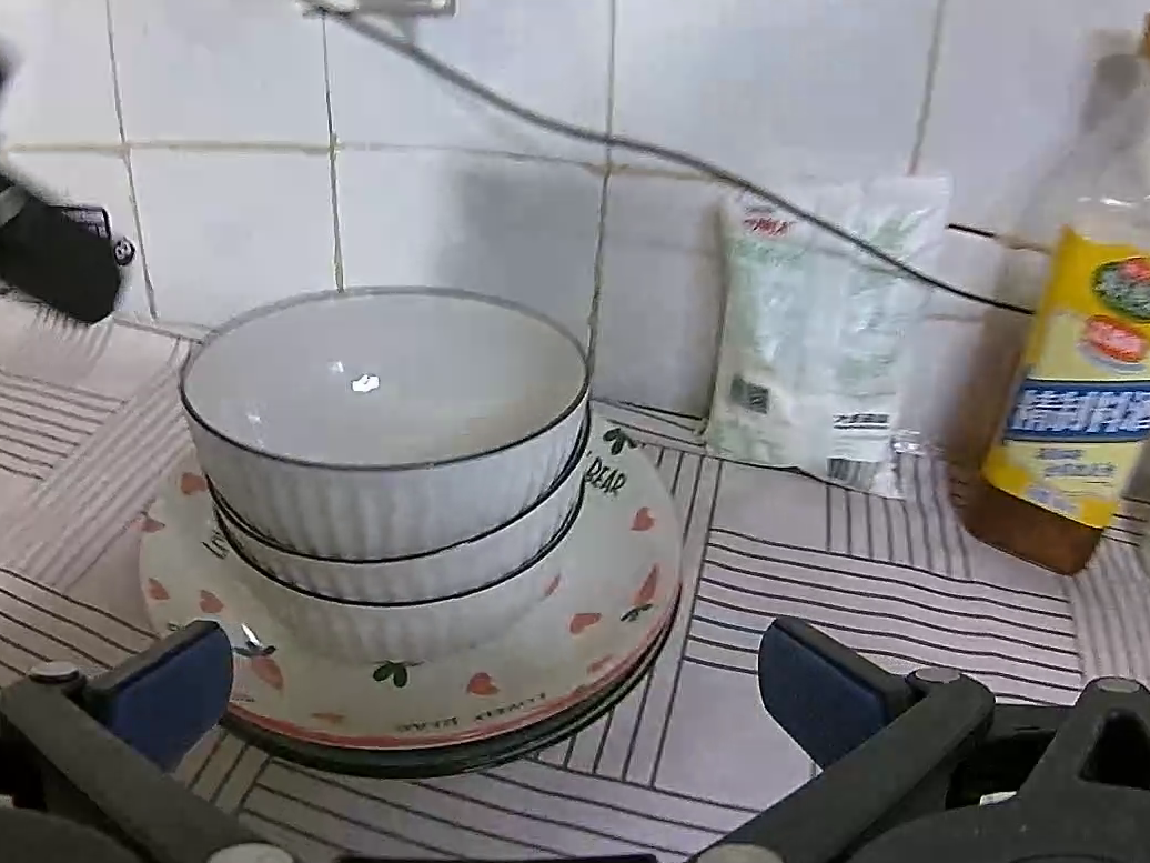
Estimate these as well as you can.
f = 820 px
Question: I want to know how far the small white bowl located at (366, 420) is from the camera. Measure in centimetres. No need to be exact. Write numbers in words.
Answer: Twenty-six centimetres.

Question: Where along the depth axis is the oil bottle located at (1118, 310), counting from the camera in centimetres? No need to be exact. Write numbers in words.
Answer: Twenty-seven centimetres.

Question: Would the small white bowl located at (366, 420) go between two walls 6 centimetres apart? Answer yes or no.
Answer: No.

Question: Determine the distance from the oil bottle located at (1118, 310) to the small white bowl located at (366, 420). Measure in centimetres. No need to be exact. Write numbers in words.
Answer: Thirty-one centimetres.

